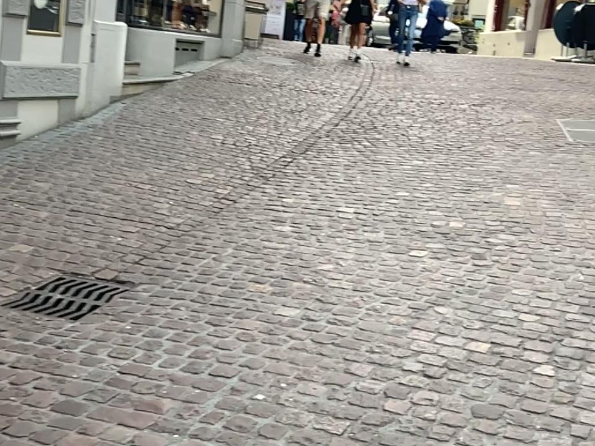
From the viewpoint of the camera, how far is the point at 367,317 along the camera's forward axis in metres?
4.00

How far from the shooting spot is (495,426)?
3045 mm

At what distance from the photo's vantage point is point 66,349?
3583 millimetres

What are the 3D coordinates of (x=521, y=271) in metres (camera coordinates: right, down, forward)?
(1.10, 0.24, 4.76)

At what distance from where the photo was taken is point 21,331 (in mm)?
3752

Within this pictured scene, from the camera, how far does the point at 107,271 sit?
15.1 ft

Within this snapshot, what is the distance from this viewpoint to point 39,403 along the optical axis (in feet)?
10.2

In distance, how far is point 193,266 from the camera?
15.5 ft

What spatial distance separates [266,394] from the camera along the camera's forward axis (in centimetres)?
322

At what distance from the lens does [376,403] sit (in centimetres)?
318
